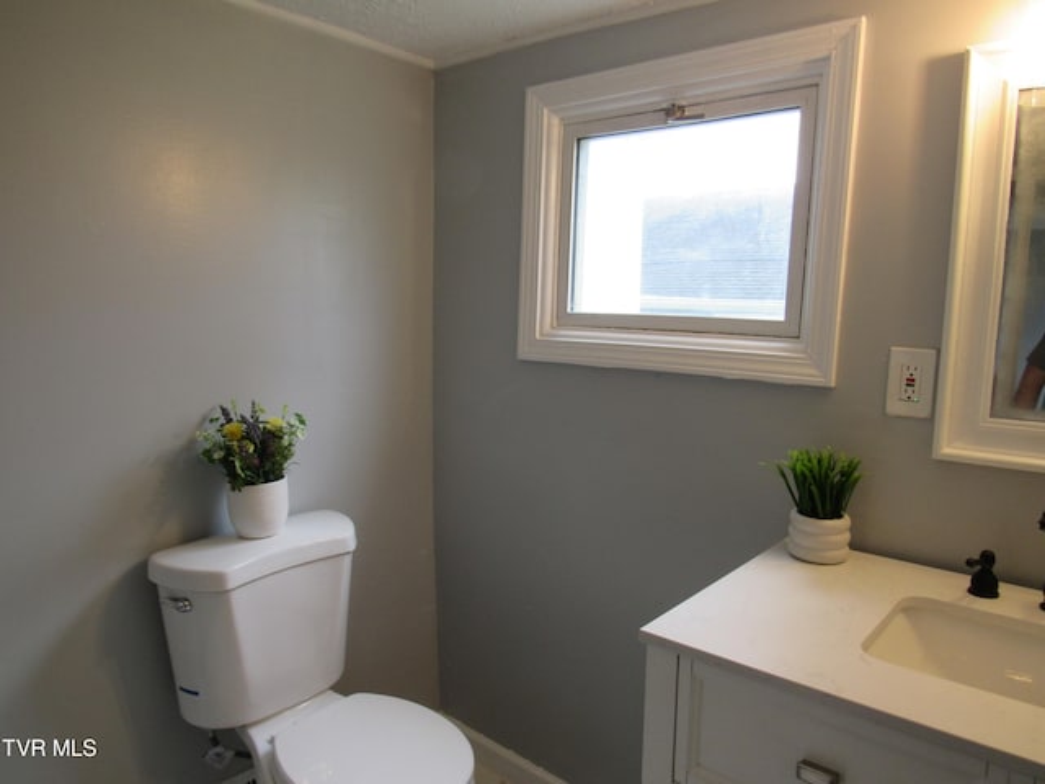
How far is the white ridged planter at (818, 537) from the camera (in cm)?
129.3
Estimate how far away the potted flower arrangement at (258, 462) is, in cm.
158.7
